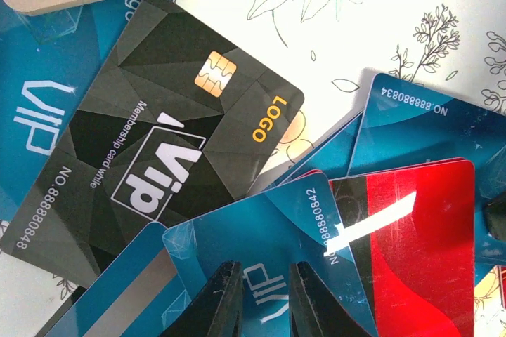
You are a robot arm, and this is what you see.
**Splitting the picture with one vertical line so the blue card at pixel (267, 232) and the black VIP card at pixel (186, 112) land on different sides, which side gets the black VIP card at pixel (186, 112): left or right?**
left

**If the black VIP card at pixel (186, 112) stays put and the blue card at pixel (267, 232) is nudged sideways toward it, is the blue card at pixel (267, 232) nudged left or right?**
left

